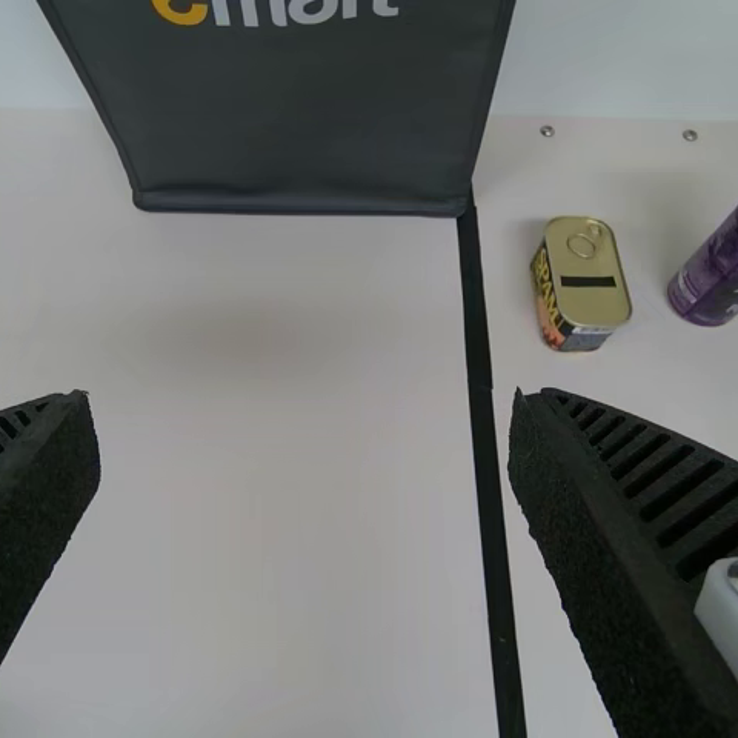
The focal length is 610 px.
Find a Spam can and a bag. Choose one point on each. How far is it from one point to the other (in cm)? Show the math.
Spam can: pixel (580, 283), depth ≈ 46.4 cm
Bag: pixel (242, 106), depth ≈ 44.8 cm
Difference in the image plane ≈ 28.8 cm
Depth difference = 46.4 - 44.8 = 1.6 cm
Distance = √(difference in the image plane² + depth difference²) = √(28.8² + 1.6²) = 28.8 cm
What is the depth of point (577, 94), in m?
0.583
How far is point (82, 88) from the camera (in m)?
0.582
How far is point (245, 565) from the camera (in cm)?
41.8
